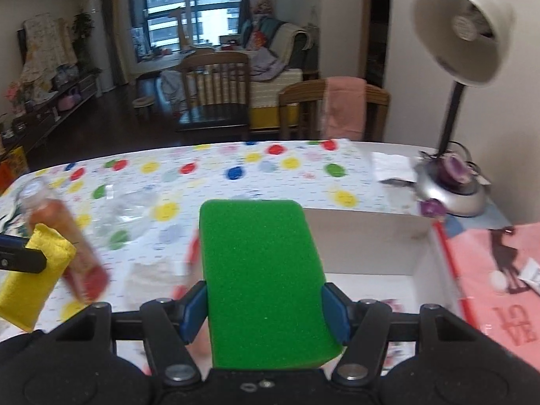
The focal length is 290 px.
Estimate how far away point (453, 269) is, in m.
0.26
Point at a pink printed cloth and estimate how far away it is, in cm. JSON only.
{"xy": [510, 305], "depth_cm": 31.0}
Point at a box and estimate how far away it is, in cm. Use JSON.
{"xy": [372, 242], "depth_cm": 34.9}
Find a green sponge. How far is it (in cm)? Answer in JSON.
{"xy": [266, 281], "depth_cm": 14.2}
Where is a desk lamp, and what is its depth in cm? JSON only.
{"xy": [466, 38], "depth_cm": 26.5}
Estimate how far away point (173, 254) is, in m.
0.43
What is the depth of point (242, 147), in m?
0.67
